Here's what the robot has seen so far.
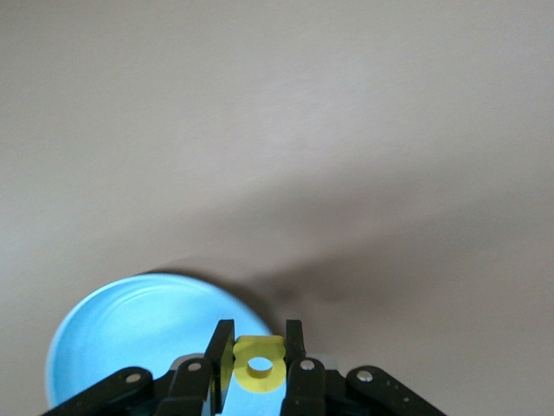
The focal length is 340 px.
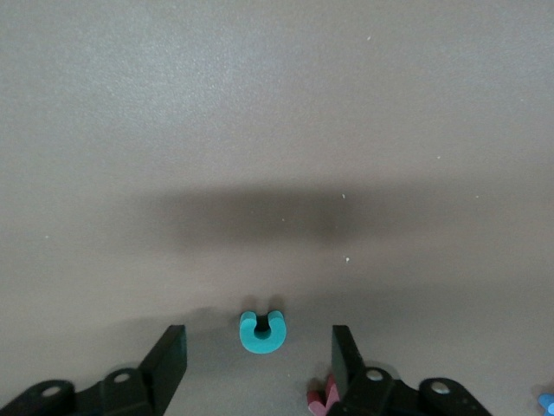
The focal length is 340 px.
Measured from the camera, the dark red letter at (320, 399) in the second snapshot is 19.5 centimetres away.
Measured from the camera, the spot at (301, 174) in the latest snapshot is 16.9 centimetres away.
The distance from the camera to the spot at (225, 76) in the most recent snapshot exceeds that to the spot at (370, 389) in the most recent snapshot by 5.2 centimetres.
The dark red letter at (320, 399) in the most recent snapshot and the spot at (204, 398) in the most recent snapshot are 6.7 centimetres apart.
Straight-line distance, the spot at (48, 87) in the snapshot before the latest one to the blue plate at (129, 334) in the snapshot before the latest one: 21.0 centimetres.
